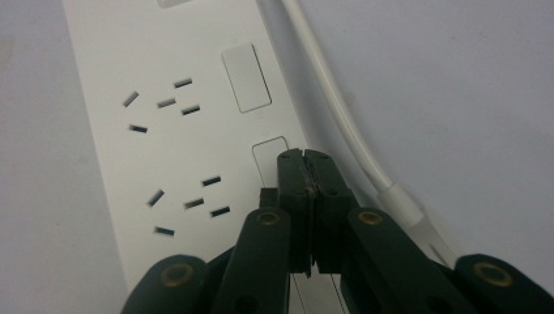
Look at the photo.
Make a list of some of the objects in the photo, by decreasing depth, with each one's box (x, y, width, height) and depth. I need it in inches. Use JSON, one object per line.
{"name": "white power strip", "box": [64, 0, 243, 289], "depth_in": 4.6}
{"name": "white power cable", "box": [282, 0, 173, 264], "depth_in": 4.4}

